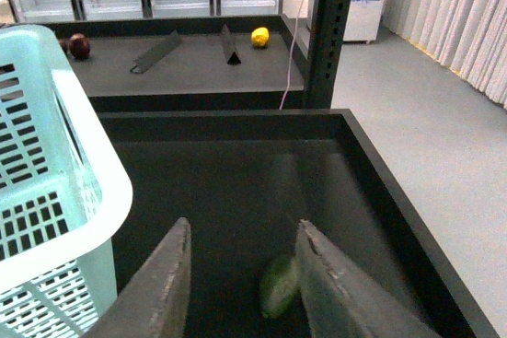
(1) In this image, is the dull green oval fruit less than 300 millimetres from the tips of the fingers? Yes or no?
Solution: no
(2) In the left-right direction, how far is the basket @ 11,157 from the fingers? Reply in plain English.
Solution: Around 235 millimetres left.
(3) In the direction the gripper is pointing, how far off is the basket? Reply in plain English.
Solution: Looks like 273 millimetres.
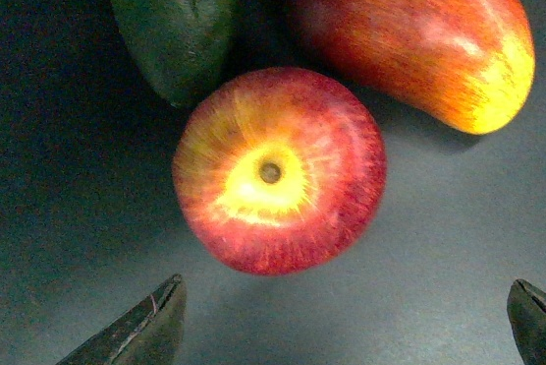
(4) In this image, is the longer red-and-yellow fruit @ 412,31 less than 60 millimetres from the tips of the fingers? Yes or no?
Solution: no
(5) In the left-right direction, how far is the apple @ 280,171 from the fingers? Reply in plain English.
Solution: Around 19 millimetres left.
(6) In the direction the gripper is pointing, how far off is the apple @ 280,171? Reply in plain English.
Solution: Looks like 42 millimetres.
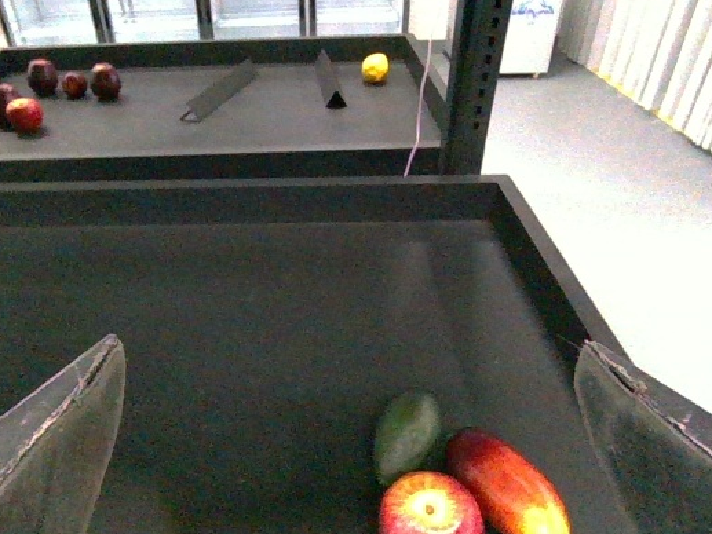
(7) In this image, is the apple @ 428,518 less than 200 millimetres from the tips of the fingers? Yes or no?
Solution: no
